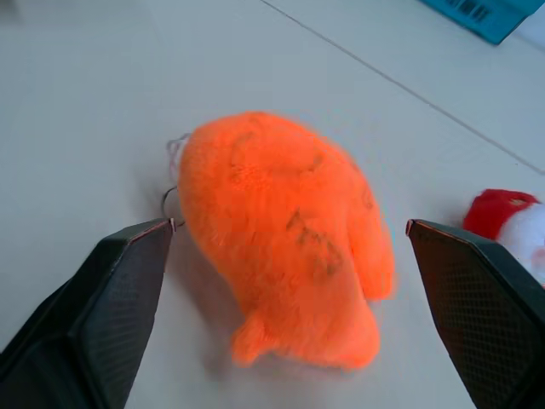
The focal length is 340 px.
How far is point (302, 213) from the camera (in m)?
0.11
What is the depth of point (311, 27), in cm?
32.9
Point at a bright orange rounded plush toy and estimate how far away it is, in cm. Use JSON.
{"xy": [289, 265], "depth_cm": 10.6}
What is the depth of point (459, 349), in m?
0.07
